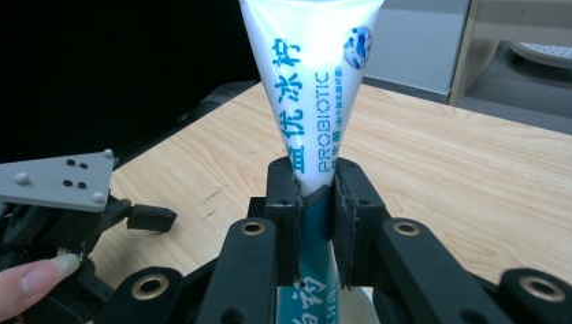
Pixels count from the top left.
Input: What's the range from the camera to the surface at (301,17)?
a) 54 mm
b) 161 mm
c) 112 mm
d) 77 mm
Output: d
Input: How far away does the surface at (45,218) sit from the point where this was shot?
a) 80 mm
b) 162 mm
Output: b
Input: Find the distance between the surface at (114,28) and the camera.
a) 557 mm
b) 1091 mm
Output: b
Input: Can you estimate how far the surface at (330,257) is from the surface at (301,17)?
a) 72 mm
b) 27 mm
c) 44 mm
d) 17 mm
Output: a
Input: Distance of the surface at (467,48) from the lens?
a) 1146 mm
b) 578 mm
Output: a
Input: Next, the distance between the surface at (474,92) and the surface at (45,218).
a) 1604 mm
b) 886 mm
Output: a
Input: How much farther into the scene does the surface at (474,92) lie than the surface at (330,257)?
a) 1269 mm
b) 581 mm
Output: a
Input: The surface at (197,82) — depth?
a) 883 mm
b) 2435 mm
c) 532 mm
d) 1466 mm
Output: d
